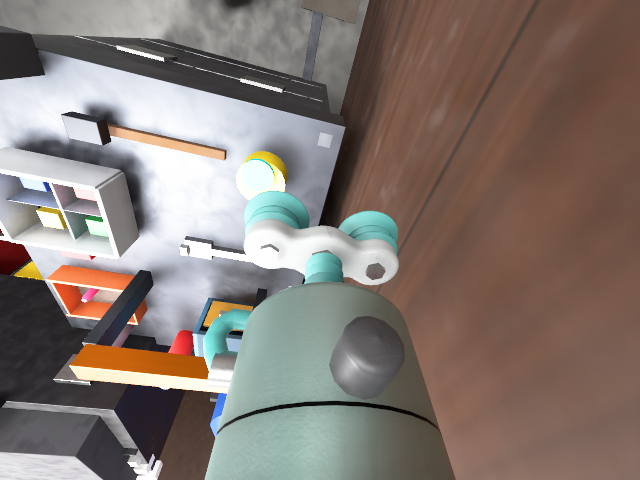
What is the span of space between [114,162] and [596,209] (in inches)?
28.86

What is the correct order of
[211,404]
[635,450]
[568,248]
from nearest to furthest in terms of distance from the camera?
[635,450]
[568,248]
[211,404]

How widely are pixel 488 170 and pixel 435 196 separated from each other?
66mm

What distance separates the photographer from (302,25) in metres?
1.045

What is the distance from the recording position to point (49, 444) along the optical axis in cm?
71.4

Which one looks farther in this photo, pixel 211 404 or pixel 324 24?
pixel 211 404

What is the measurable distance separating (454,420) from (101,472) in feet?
4.092

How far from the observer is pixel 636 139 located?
11.1cm

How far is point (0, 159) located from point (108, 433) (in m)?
0.882

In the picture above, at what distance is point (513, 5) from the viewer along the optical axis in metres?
0.199

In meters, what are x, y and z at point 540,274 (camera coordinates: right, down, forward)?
(0.121, 0.019, 0.140)

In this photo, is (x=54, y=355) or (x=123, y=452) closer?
(x=54, y=355)

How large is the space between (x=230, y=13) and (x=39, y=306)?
4.381 ft

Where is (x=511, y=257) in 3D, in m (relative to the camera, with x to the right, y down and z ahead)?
(0.119, 0.011, 0.160)

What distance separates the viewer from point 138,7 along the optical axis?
3.320 ft

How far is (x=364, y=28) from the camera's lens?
2.940ft

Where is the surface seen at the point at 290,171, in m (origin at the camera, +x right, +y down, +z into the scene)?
(-0.065, -0.151, 0.564)

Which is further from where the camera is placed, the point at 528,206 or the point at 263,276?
the point at 263,276

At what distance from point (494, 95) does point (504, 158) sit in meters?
0.061

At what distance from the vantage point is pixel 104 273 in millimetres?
738

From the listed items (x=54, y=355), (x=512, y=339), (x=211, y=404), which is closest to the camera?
(x=512, y=339)

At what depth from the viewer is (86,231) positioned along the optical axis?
633mm

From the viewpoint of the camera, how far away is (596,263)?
0.382ft
